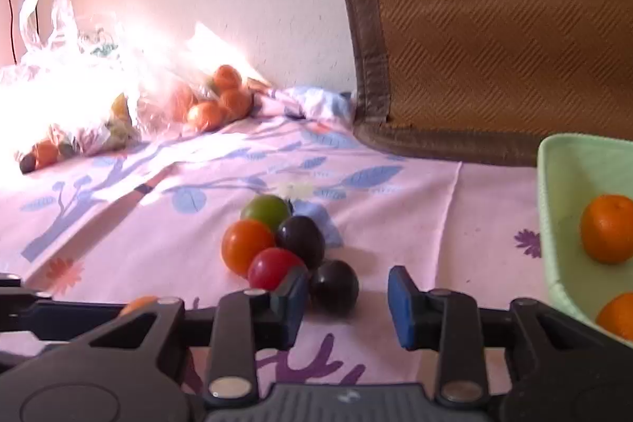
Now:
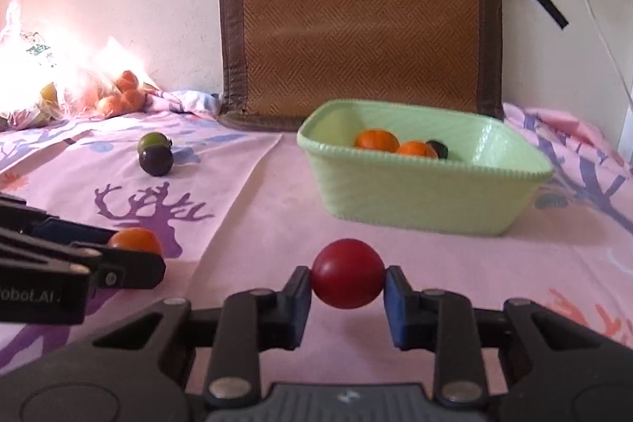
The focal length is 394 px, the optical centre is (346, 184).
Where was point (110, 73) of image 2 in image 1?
[203, 70]
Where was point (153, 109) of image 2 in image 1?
[264, 113]
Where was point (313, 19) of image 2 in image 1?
out of view
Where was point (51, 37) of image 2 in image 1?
[120, 32]
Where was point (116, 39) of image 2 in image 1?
[205, 25]
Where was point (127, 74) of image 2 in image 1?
[225, 71]
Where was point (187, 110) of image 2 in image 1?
[309, 117]
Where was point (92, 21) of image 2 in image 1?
[172, 5]
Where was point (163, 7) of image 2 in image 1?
out of view
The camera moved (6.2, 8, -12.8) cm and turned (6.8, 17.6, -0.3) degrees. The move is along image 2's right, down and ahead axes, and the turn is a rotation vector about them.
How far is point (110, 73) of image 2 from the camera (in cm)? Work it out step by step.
Match in image 1: (203, 70)
Lens distortion: too large to triangulate
Depth ≈ 51.3 cm
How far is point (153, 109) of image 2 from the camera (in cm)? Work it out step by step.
Match in image 1: (264, 113)
Lens distortion: too large to triangulate
Depth ≈ 53.4 cm
